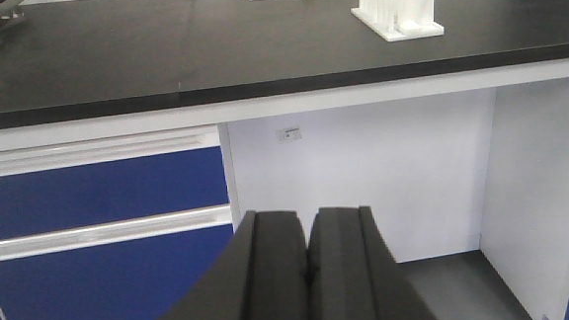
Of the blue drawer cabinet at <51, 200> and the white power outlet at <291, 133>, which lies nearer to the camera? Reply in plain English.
Pretty sure it's the blue drawer cabinet.
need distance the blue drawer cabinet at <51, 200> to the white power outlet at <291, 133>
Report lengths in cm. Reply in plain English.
~55.2 centimeters
